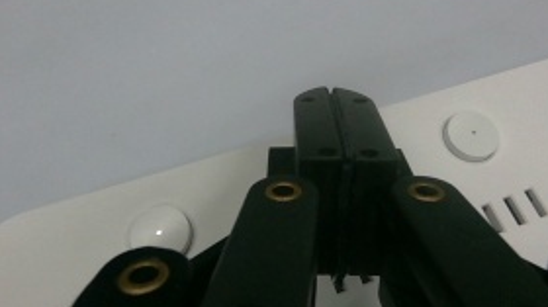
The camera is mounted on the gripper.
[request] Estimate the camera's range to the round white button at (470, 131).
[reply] 12 cm
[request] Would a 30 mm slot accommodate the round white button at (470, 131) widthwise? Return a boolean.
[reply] True
